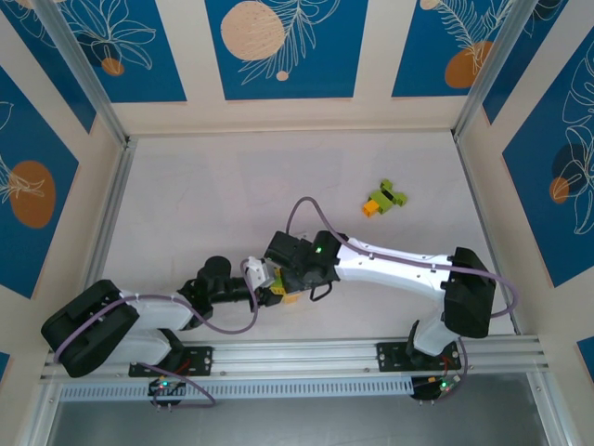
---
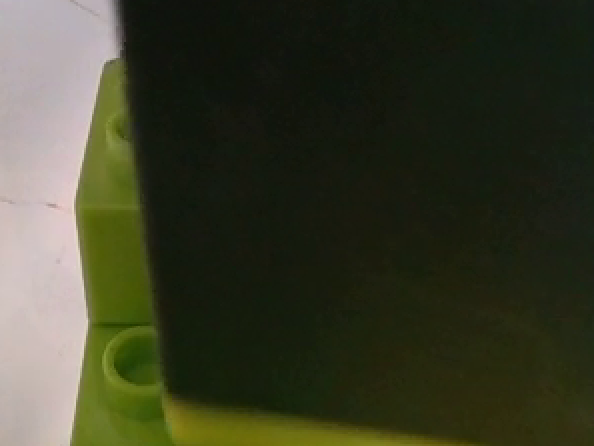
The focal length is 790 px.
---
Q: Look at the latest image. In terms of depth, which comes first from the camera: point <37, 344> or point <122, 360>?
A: Point <122, 360>
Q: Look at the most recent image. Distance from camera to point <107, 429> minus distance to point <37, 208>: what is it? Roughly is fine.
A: -171 mm
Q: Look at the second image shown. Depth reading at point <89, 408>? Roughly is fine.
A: 85 mm
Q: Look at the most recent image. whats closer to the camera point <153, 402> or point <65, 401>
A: Point <153, 402>
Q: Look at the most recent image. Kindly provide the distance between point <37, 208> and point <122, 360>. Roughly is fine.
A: 181 mm
